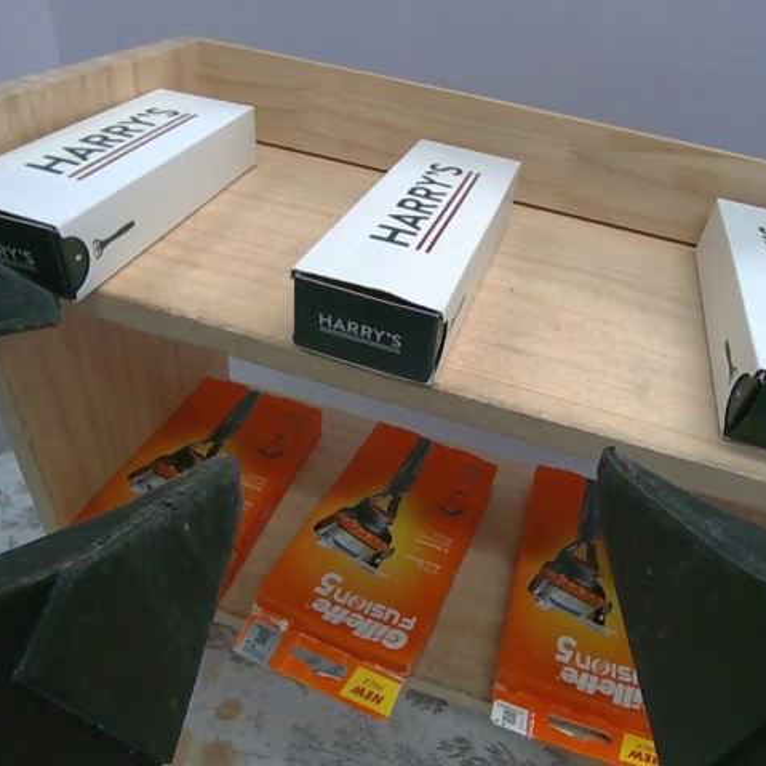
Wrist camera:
### Which side edge of the image does the top tier manage to be nearer to than the orange pack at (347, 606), right or left?
[a] left
[b] right
b

### Counting items across the picture from one side, which side, right or left, should you count from for the orange pack to be counted before the top tier?
[a] right
[b] left
b

### With y measured downward from the top of the image, whose center has the higher y number, the top tier or the orange pack?
[a] the orange pack
[b] the top tier
a

